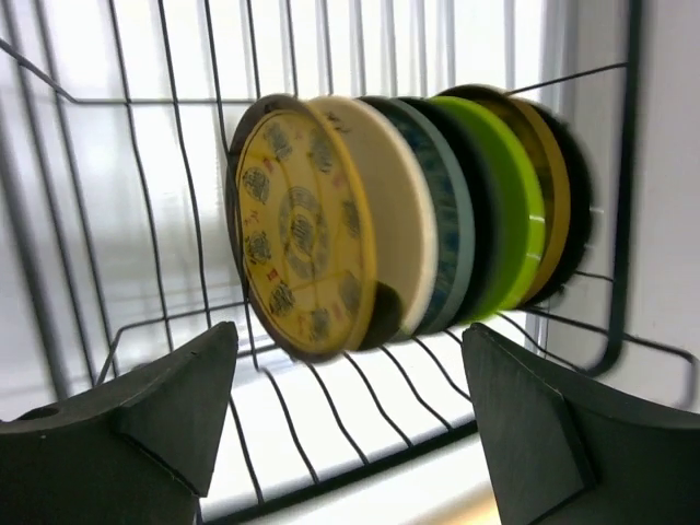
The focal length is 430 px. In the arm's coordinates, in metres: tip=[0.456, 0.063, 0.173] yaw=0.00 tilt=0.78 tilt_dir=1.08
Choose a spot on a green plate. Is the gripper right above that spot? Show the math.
Green plate: at (521, 210)
Where the gripper would land: (249, 259)
Error right in the image ≈ 0.117 m
Error up in the image ≈ 0.036 m
Image right, in the arm's axes = (cos(yaw), sin(yaw)) = (cos(0.00), sin(0.00)) = (1.000, 0.000)
Image up, in the arm's axes = (-sin(yaw), cos(yaw)) = (0.000, 1.000)
Move = error right × image right + error up × image up = 0.117 × (1.000, 0.000) + 0.036 × (0.000, 1.000) = (0.117, 0.036) m
Goal = tip + move = (0.456, 0.063) + (0.117, 0.036) = (0.573, 0.099) m
Distance to move = √(0.117² + 0.036²) = 0.122 m
Lined up (within 0.02 m)? 0.122 ≥ 0.02, so no
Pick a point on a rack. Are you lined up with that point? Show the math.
Rack: at (451, 432)
Where the gripper would land: (249, 259)
Error right in the image ≈ 0.077 m
Error up in the image ≈ -0.081 m
Image right, in the arm's axes = (cos(yaw), sin(yaw)) = (cos(0.00), sin(0.00)) = (1.000, 0.000)
Image up, in the arm's axes = (-sin(yaw), cos(yaw)) = (0.000, 1.000)
Move = error right × image right + error up × image up = 0.077 × (1.000, 0.000) + (-0.081) × (0.000, 1.000) = (0.077, -0.081) m
Goal = tip + move = (0.456, 0.063) + (0.077, -0.081) = (0.533, -0.018) m
Distance to move = √(0.077² + (-0.081)²) = 0.112 m
Lined up (within 0.02 m)? 0.112 ≥ 0.02, so no
